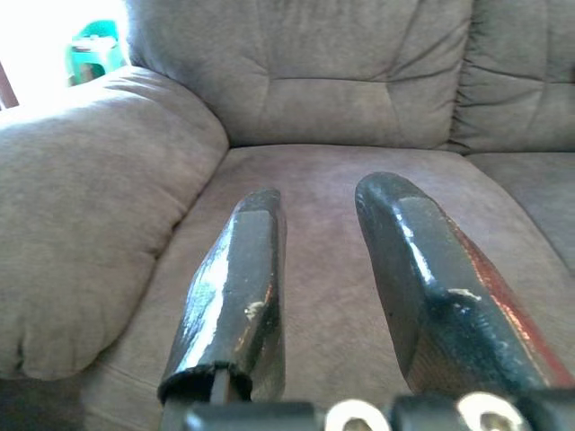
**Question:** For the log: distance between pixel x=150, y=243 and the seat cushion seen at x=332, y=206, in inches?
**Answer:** 9.2 in

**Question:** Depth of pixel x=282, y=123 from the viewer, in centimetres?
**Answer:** 69.4 cm

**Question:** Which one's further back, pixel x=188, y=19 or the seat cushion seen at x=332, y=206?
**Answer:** Pixel x=188, y=19

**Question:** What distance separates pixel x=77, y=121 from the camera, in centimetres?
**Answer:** 44.1 cm

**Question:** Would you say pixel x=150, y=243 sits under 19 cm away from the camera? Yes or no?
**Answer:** No

